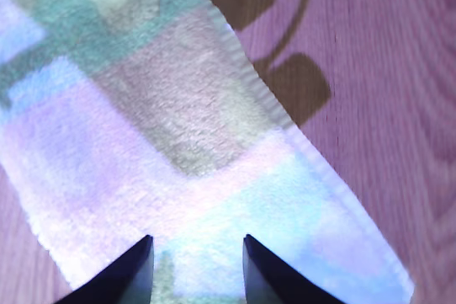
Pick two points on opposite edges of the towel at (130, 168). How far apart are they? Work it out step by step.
Real size ≈ 12.7 cm
Edges: (38, 237), (258, 75)
Size in pixels = sqrt((258 - 38)^2 + (237 - 75)^2) = 273 px
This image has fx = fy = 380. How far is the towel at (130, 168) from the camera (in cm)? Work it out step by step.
Distance from the camera = focal length * real size / size in pixels = 380 * 12.7 / 273 = 17.7 cm
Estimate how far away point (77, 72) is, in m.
0.17
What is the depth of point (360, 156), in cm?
19.1
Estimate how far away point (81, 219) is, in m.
0.16
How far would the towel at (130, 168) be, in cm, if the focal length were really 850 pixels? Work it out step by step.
Distance from the camera = focal length * real size / size in pixels = 850 * 12.7 / 273 = 39.5 cm
